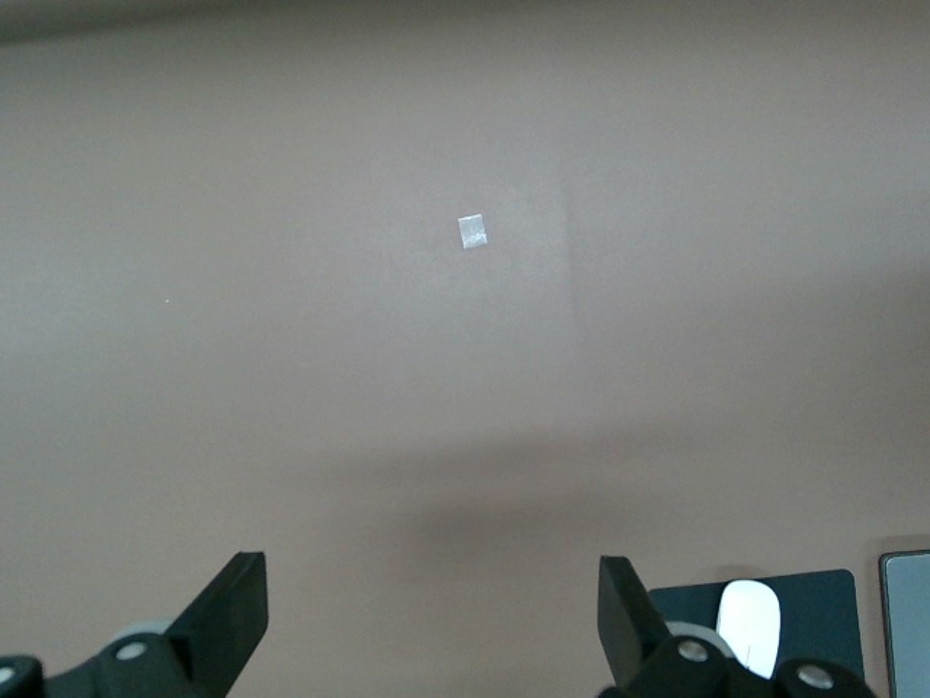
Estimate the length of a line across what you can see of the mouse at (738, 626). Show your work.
Physical size ≈ 5.8 cm
Edges: (716, 625), (778, 630)
Apparent size = √((778 − 716)² + (630 − 625)²) = 62 px
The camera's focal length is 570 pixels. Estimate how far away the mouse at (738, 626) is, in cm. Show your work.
Depth = focal length × physical size / apparent size = 570 × 5.8 / 62 = 53.3 cm
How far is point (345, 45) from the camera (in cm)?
55.0
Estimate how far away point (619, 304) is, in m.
0.552
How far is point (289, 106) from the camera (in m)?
0.557
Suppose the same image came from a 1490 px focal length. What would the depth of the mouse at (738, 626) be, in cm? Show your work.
Depth = focal length × physical size / apparent size = 1490 × 5.8 / 62 = 139.4 cm
